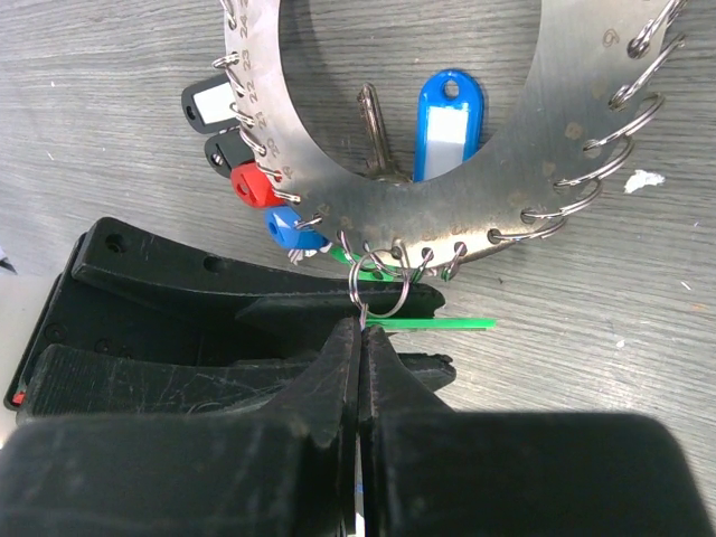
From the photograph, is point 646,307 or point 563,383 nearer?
point 646,307

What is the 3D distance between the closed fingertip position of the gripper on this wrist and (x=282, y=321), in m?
0.04

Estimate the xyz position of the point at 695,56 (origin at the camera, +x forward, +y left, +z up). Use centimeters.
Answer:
(11.7, -8.4, 5.3)

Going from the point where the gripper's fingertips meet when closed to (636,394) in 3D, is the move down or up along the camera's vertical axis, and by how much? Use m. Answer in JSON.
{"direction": "down", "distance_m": 0.028}

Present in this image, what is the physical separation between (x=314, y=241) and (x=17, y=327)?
11.0 centimetres

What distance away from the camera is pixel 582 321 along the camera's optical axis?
17.5cm

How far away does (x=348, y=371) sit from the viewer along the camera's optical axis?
10.0 cm

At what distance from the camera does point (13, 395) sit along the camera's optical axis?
0.14 metres

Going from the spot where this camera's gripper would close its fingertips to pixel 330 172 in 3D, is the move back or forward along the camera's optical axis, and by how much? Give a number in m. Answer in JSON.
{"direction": "forward", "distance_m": 0.031}

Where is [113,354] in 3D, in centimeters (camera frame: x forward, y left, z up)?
(15.5, 7.8, -2.7)

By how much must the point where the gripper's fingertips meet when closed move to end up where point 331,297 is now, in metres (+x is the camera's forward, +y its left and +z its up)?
(0.015, 0.010, 0.010)

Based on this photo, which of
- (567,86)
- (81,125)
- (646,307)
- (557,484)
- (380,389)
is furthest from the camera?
(81,125)

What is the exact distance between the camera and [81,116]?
0.29m

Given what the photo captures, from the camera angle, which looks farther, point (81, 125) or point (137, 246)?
point (81, 125)

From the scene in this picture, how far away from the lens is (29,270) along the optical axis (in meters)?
0.51

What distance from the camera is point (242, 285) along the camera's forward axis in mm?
166

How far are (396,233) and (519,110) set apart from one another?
0.06 m

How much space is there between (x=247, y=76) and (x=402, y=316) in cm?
10.5

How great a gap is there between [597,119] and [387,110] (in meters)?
0.08

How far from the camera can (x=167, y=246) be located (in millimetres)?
169

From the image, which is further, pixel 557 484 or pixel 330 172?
pixel 330 172

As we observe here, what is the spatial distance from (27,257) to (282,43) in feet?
1.43

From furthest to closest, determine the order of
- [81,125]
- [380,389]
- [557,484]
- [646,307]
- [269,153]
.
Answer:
[81,125], [269,153], [646,307], [380,389], [557,484]

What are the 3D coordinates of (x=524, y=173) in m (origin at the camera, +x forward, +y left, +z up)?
(0.137, -0.047, 0.027)

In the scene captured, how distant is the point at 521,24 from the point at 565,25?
22mm

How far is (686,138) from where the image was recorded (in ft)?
0.42

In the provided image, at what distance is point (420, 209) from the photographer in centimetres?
16.2
